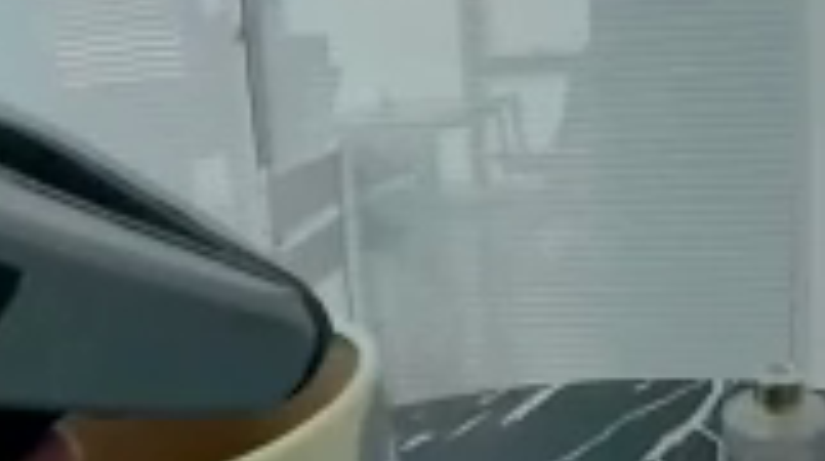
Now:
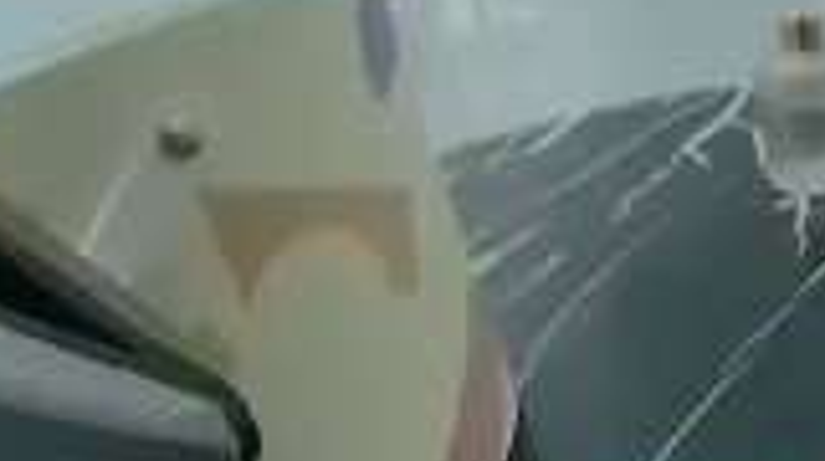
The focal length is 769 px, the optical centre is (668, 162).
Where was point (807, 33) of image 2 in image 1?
[778, 397]
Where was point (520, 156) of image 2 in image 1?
[491, 426]
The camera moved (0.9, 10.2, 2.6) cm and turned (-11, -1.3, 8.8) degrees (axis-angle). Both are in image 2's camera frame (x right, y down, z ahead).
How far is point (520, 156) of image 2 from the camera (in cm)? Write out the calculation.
Match in image 1: (491, 426)
Lens distortion: too large to triangulate
Depth: about 58.6 cm
